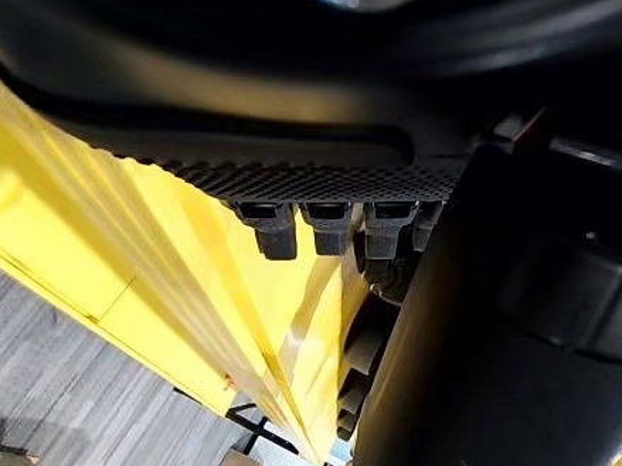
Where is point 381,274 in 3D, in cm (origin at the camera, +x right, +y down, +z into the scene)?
(2.9, 1.7, 17.2)

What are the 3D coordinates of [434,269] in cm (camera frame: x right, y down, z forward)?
(1.7, 0.5, 5.6)

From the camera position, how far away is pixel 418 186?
7.5 centimetres

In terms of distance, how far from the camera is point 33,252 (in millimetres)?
582

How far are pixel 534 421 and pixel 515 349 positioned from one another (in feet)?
0.034

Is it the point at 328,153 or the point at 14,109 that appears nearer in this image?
the point at 328,153

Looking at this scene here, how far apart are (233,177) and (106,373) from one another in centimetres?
115.5

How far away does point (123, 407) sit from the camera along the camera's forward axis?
1189 millimetres

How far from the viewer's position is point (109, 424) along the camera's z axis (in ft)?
3.809

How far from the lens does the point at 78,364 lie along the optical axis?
3.241 feet

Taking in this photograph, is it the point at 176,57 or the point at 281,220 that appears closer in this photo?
the point at 176,57

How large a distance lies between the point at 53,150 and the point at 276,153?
0.083 m

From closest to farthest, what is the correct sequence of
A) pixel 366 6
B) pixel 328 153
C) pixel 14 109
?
pixel 366 6 < pixel 328 153 < pixel 14 109

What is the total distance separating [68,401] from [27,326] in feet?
0.835

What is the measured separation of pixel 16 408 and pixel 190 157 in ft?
3.458

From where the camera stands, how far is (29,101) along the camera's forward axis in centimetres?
6.4

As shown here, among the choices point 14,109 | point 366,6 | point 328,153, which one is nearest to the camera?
point 366,6

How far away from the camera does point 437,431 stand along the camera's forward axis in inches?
2.16

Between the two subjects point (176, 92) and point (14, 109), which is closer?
point (176, 92)

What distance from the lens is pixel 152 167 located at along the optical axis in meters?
0.125

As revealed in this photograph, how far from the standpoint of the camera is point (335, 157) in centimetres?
6.5

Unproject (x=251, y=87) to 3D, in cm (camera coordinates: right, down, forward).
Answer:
(-0.7, -1.7, 5.4)
